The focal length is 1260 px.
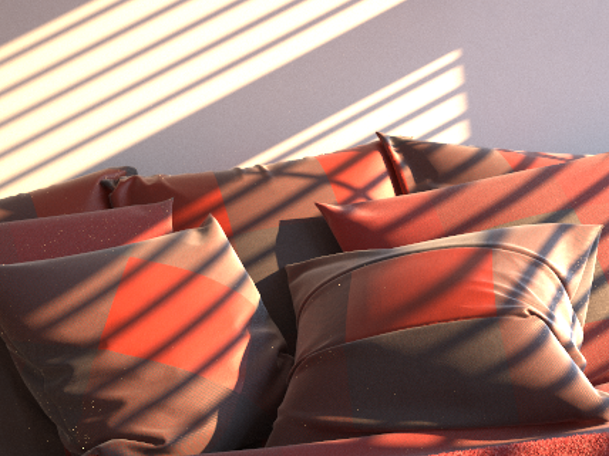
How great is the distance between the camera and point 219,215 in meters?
2.82

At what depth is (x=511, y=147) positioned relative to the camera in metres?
3.31

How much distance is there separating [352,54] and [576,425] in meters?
1.35

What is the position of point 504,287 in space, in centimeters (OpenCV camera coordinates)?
(36, 11, 228)

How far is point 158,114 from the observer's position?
10.3 ft

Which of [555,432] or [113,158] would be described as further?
[113,158]

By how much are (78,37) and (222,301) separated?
3.12 feet

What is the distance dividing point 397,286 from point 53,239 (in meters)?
0.75

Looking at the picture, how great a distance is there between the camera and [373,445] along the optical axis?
84.4 inches

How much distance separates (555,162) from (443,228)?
51cm

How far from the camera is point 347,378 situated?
2.22 meters

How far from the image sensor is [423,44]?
3246 mm

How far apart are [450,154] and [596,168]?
15.1 inches

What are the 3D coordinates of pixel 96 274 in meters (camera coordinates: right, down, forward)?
(-0.40, 0.09, 2.42)

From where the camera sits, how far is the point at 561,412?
2.14 metres

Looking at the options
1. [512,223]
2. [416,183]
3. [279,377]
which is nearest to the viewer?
[279,377]

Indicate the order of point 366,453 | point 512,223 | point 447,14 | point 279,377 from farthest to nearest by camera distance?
point 447,14
point 512,223
point 279,377
point 366,453

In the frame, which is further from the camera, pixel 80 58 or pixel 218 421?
pixel 80 58

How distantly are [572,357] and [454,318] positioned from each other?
0.82 feet

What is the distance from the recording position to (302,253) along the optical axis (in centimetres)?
277

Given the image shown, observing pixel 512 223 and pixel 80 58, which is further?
pixel 80 58

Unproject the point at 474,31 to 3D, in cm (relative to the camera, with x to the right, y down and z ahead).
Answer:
(44, -51, 327)

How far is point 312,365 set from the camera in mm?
2289
